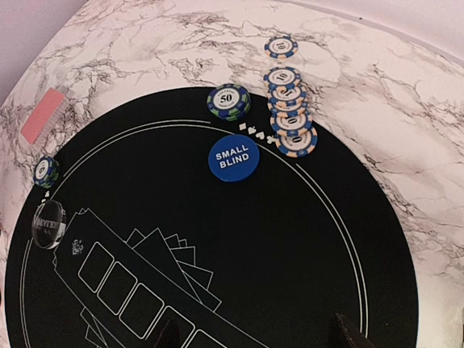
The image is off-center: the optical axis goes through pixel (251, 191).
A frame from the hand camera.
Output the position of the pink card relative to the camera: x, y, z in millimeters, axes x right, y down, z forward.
[-315, -113, 328]
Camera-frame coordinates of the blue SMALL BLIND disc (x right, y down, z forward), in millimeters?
[-17, -30, 258]
